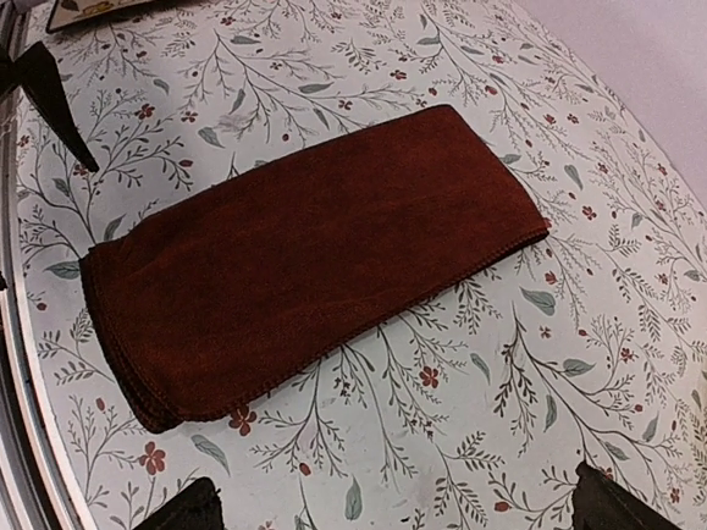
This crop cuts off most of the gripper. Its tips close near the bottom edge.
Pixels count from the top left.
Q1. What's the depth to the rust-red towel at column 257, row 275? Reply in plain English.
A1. The z-distance from the camera to the rust-red towel at column 257, row 275 is 10.0in.

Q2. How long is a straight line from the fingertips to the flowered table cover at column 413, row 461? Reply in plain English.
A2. Right now, the flowered table cover at column 413, row 461 is 6.4in from the gripper tips.

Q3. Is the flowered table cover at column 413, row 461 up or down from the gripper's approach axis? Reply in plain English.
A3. For pointing at the flowered table cover at column 413, row 461, the required vertical shift in the tool frame is down.

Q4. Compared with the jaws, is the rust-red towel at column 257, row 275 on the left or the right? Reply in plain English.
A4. With the gripper as reference, the rust-red towel at column 257, row 275 sits to the left.

